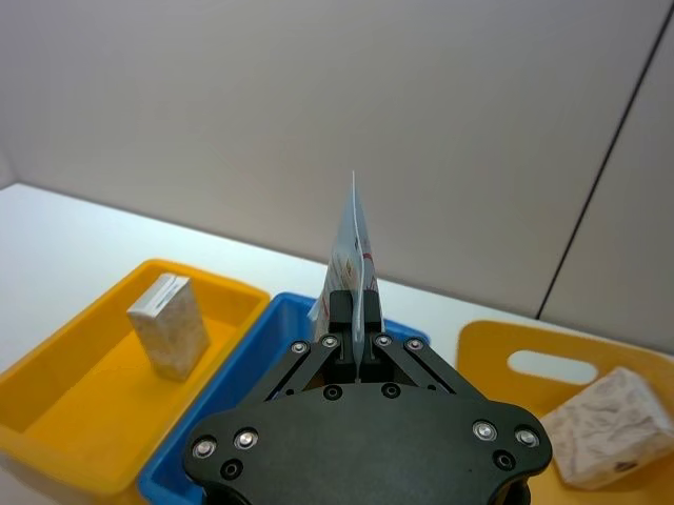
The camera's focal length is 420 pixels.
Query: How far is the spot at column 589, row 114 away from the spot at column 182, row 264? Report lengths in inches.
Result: 18.8 in.
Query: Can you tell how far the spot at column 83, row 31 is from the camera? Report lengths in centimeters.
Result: 55.7 cm.
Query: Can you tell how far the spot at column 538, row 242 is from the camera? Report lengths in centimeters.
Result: 50.2 cm.
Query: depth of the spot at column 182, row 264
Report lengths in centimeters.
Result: 51.2 cm.
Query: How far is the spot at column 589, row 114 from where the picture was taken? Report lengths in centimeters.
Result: 40.4 cm.
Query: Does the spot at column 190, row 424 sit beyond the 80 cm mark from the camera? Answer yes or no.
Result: No.
